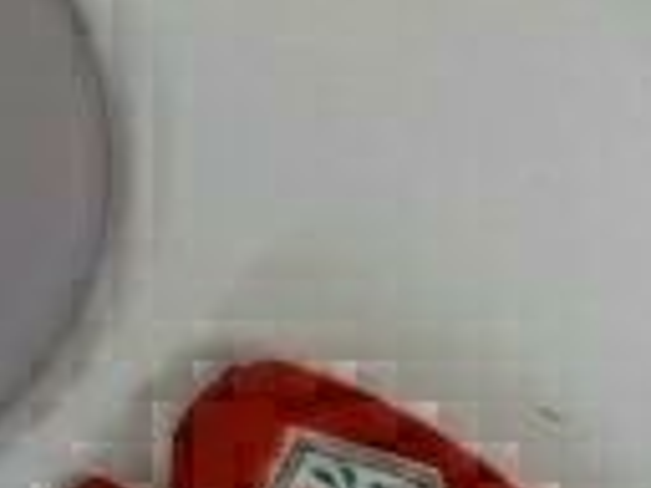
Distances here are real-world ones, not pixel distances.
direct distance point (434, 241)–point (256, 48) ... 94 mm
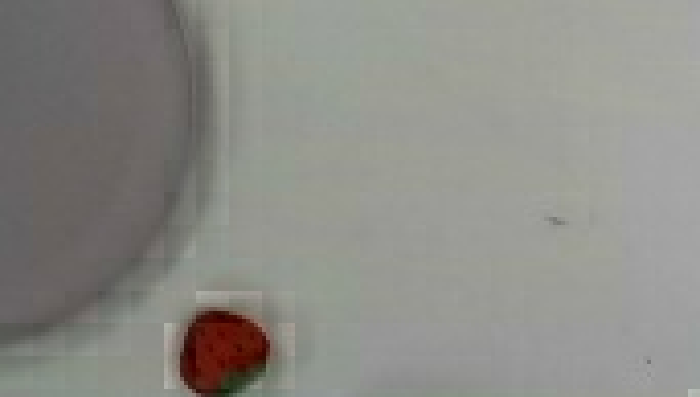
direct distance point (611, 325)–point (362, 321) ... 112 mm
